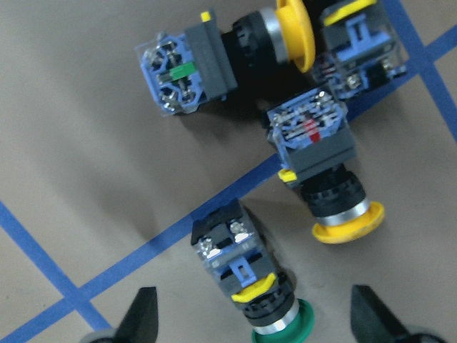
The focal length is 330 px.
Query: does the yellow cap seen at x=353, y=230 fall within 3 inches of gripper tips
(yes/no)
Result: yes
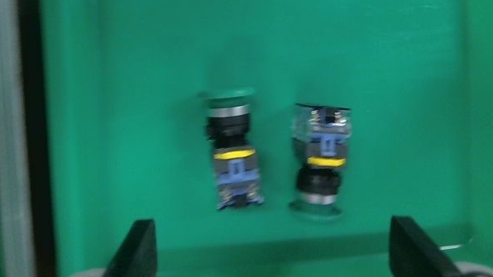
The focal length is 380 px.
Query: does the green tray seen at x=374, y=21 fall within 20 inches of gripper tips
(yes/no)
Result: yes
